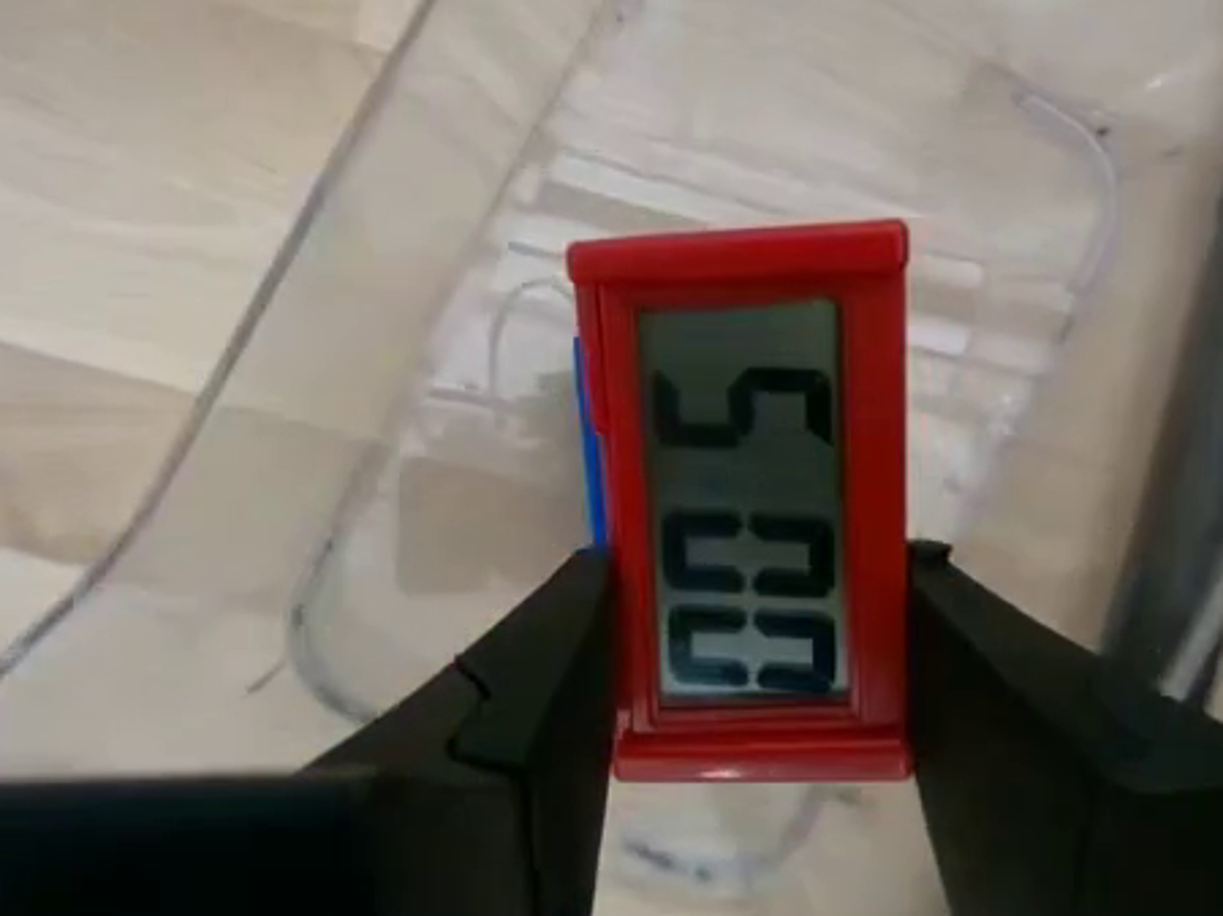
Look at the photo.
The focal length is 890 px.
<question>How much jaw opening does the grey digit display require? Tell me briefly.</question>
<answer>The grey digit display has a width of 2.0 cm.</answer>
<question>Along whichever side is longest, how long is the grey digit display? Tell me briefly.</question>
<answer>From one end to the other, the grey digit display is roughly 4.3 cm.</answer>
